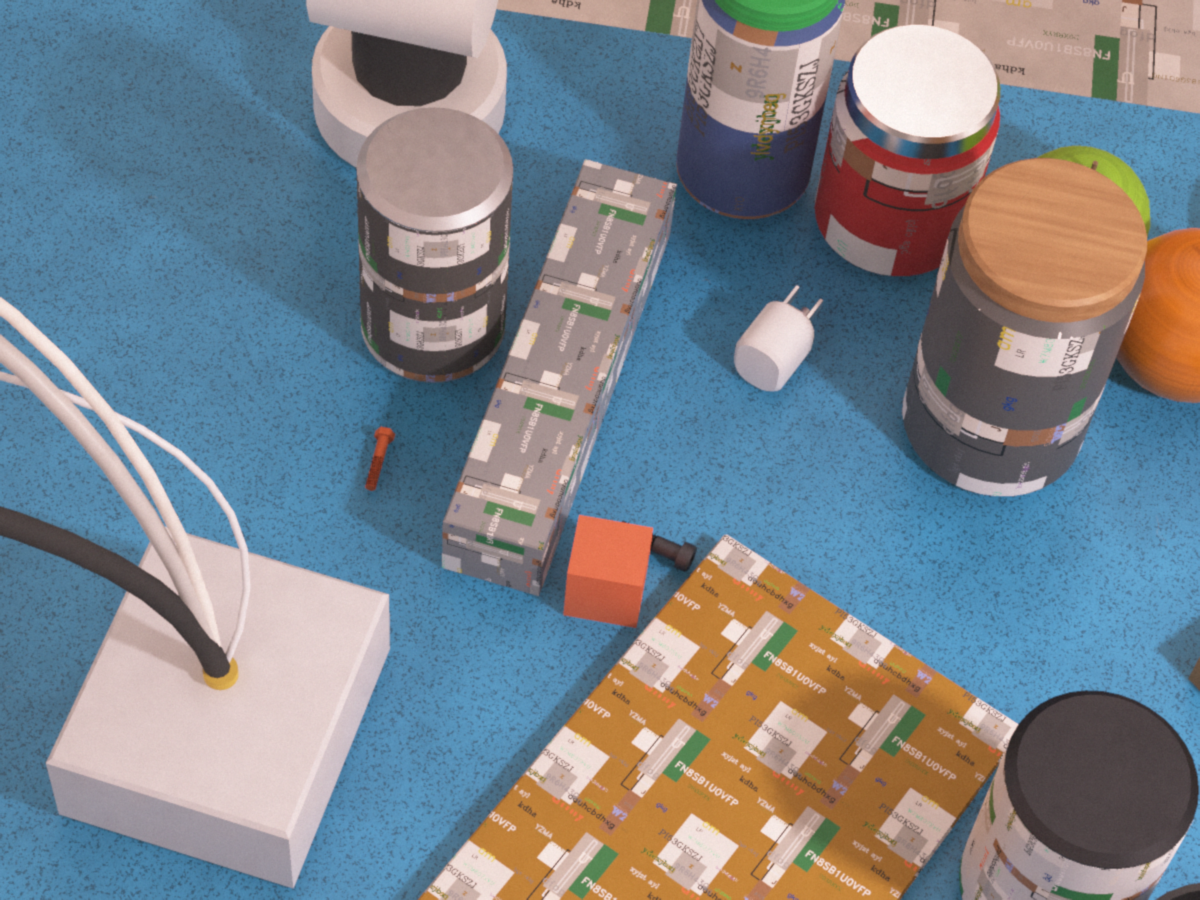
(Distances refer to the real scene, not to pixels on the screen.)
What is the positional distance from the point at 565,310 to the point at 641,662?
166 mm

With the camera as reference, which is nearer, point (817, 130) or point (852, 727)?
point (852, 727)

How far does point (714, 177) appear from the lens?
1269 mm

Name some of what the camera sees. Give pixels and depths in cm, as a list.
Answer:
- plug (775, 343): 121.9 cm
- can (1082, 804): 101.9 cm

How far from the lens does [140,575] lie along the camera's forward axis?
3.409ft

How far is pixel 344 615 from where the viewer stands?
1.110 metres

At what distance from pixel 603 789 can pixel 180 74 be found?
43.2 centimetres

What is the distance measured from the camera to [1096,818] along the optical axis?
3.334 ft

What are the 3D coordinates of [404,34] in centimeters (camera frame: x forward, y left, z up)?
(122.1, 8.8, 18.6)

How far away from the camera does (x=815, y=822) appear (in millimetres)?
1117

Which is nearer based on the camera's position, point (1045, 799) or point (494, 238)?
point (1045, 799)

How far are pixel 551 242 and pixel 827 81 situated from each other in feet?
0.497

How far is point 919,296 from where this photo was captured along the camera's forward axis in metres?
1.277

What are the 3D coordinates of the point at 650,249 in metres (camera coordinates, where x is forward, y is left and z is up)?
(1.232, -0.023, 0.091)

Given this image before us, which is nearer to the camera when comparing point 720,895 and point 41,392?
point 41,392

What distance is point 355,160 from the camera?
1289mm

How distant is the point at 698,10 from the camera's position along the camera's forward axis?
1.204 meters

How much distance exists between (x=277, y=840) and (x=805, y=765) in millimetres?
223
